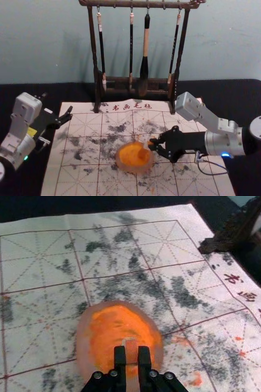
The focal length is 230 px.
Which would the camera see as farther away: the block seen at x=131, y=353 or the spot at pixel x=35, y=330?

the spot at pixel x=35, y=330

Camera-to-dish seen at x=85, y=341 range in inches?

roughly 9.6 inches

In three-dimensional space, how far apart are the dish seen at x=85, y=341 and the block seen at x=131, y=353 in inches?

roughly 3.9 inches

What distance separates the spot at pixel x=103, y=277 from the camera in inches?

roughly 12.3 inches

Work out whether the spot at pixel x=130, y=201 or the spot at pixel x=68, y=263 is the more distant one.

the spot at pixel x=130, y=201

Say the depth of the spot at pixel x=159, y=280. Use inches.

roughly 12.9 inches

Give the depth of the spot at pixel x=238, y=285 relative to the camera. Use inches.

roughly 13.6 inches

